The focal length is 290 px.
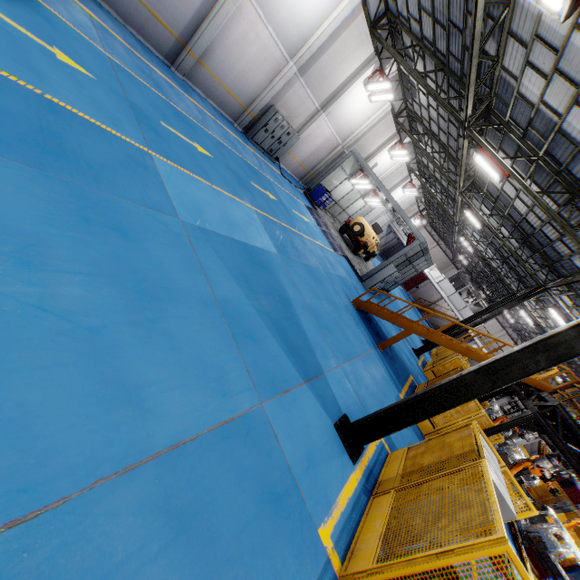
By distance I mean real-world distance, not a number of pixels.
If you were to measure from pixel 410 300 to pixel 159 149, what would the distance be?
138 feet

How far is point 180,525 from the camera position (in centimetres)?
285

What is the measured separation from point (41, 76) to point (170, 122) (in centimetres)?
386

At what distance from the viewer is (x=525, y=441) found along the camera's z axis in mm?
30844

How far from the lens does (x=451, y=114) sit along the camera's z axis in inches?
500

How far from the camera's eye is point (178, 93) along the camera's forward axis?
11.0 meters

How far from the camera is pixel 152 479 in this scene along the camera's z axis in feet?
9.46

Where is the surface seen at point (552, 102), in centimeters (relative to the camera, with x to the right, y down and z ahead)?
(819, -584, 905)

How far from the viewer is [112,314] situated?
11.7ft

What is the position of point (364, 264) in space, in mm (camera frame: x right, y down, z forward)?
(6171, -2132, 23938)

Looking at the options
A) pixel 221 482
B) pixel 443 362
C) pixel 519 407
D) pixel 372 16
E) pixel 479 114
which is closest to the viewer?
pixel 221 482

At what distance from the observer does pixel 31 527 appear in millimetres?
2094

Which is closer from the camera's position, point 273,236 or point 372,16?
point 273,236

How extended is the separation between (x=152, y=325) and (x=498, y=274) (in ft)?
91.2

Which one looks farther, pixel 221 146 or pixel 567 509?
pixel 567 509

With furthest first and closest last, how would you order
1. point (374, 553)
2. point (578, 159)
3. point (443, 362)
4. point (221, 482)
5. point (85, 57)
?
point (443, 362) > point (578, 159) > point (85, 57) > point (374, 553) > point (221, 482)

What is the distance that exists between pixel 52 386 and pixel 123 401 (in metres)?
0.66

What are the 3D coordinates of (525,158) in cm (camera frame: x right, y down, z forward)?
(924, -518, 1140)

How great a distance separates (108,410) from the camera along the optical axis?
115 inches

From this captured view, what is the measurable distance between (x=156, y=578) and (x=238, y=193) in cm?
939

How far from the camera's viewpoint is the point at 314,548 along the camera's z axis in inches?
155

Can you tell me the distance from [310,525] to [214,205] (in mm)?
7076

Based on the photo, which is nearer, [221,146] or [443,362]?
[221,146]
